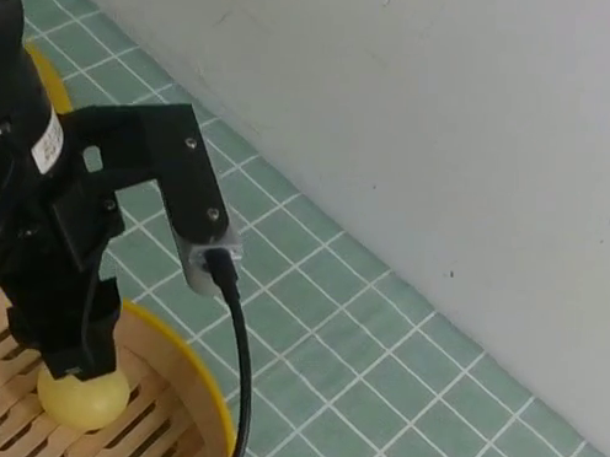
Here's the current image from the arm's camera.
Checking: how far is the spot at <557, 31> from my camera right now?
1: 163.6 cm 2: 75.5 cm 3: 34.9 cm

2

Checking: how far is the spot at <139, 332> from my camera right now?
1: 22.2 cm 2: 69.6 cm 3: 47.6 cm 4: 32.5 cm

2

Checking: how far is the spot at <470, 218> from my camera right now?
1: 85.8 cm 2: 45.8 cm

1

